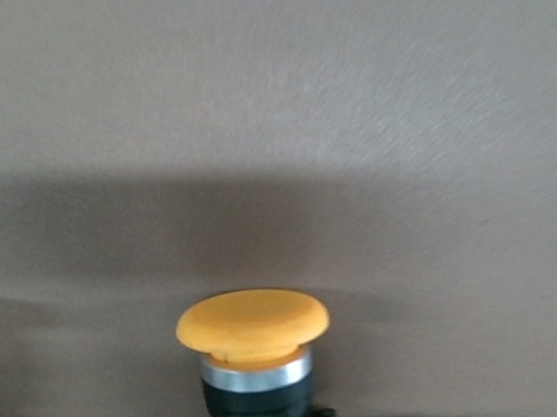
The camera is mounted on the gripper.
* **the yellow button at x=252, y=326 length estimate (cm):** 4.0
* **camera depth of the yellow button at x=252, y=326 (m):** 0.147
